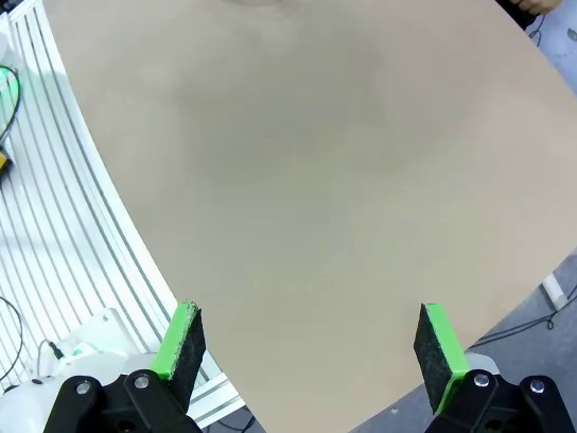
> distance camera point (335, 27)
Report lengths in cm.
46 centimetres
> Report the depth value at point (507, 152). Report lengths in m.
0.42 metres
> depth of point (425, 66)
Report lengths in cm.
45 centimetres
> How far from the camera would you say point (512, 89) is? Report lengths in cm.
43 centimetres
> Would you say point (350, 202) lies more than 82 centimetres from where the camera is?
no
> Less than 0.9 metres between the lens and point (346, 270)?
yes
